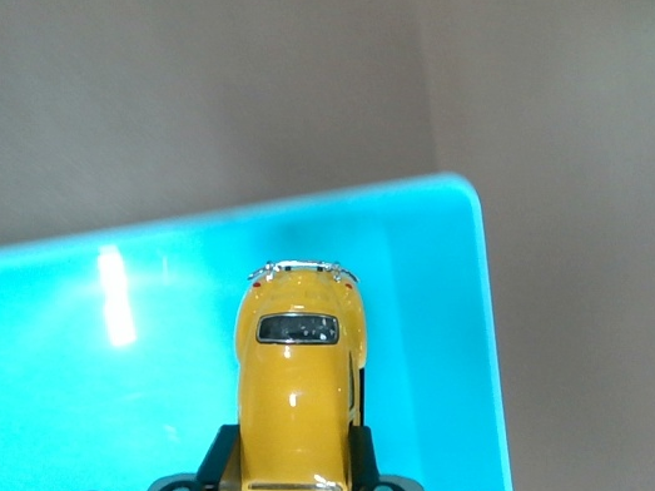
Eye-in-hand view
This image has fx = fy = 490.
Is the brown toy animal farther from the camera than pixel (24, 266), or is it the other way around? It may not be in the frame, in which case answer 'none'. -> none
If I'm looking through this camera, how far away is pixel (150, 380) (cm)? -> 26.6
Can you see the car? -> Yep
